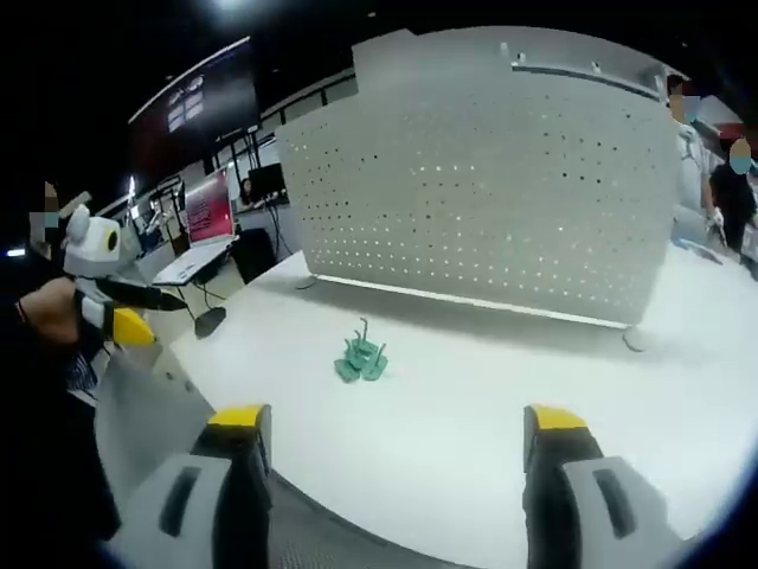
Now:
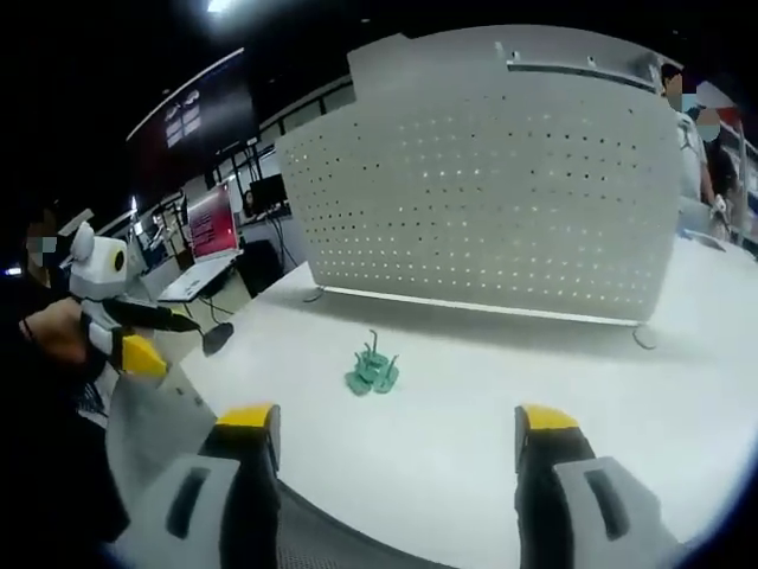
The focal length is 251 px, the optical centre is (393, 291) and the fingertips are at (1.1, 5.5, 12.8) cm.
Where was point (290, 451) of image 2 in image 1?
[280, 436]
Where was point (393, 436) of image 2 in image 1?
[381, 423]
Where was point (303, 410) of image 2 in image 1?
[293, 396]
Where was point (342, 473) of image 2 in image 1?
[330, 459]
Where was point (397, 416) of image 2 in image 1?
[384, 404]
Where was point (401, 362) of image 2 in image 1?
[389, 350]
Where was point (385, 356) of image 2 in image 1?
[374, 344]
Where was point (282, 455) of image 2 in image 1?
[273, 452]
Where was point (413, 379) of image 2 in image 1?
[403, 369]
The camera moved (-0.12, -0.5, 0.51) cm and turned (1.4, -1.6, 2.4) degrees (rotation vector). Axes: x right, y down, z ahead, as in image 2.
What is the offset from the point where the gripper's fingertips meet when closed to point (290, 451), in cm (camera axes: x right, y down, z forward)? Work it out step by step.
In image 1: (280, 436)
Lens distortion: too large to triangulate
Depth ≈ 24.4 cm
Right of the camera ≈ -12.6 cm
Down from the camera ≈ 19.7 cm
From the fingertips = (right, down, depth) − fingertips = (-12.6, 19.7, 24.4) − (1.1, 5.5, 12.8) = (-13.7, 14.2, 11.6) cm
Between the fingers? no
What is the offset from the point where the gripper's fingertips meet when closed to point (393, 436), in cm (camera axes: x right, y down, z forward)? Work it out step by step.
In image 1: (381, 423)
Lens distortion: too large to triangulate
Depth ≈ 25.1 cm
Right of the camera ≈ 0.0 cm
Down from the camera ≈ 16.5 cm
From the fingertips = (right, down, depth) − fingertips = (0.0, 16.5, 25.1) − (1.1, 5.5, 12.8) = (-1.1, 11.0, 12.3) cm
Between the fingers? no
